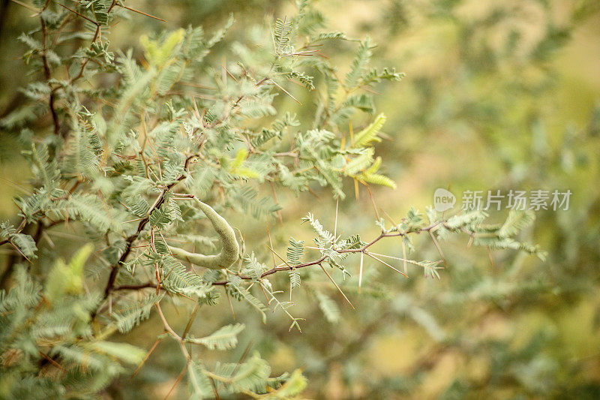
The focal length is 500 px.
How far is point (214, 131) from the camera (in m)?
0.31
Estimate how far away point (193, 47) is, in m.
0.39
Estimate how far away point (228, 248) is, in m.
0.33
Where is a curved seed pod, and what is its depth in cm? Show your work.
Position in the image: (225, 241)
Endpoints: (203, 266), (223, 218)
Size in the image = √((223 - 203)² + (266 - 218)²) = 52 px
Physical size ≈ 3.5 cm
Distance from the camera = focal length · physical size / size in the image = 500 · 3.5 / 52 = 33.7 cm
